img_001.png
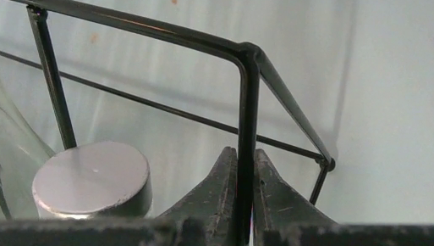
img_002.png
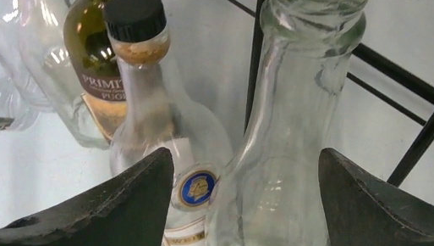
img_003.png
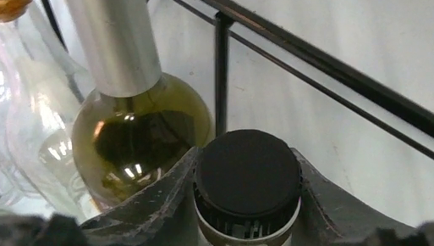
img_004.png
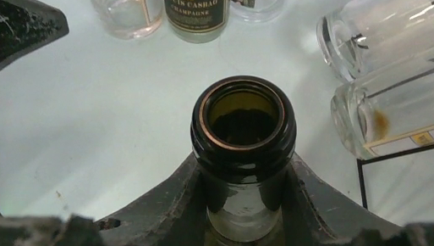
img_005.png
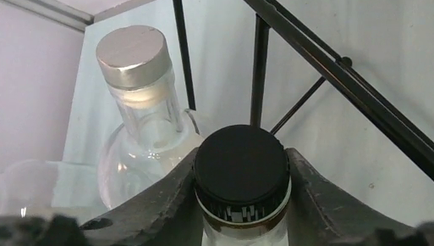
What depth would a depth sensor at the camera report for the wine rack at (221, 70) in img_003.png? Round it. ~13 cm
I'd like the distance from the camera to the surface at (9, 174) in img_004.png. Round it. ~40 cm
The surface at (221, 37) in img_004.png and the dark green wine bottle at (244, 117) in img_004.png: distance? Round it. ~39 cm
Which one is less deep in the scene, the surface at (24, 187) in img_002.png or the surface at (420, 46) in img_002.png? the surface at (420, 46) in img_002.png
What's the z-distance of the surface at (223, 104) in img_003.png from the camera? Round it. ~14 cm
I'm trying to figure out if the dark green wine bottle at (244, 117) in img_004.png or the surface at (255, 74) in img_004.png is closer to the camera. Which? the dark green wine bottle at (244, 117) in img_004.png
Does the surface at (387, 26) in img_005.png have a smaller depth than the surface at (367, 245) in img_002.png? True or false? false
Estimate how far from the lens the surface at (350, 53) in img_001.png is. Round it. ~29 cm
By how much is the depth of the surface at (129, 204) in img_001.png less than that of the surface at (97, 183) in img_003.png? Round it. 8 cm
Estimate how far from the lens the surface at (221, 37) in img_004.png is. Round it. ~49 cm
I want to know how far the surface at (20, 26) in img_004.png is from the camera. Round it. ~16 cm
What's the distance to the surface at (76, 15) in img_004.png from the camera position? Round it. ~50 cm
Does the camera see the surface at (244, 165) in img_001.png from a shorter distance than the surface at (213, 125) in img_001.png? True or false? true
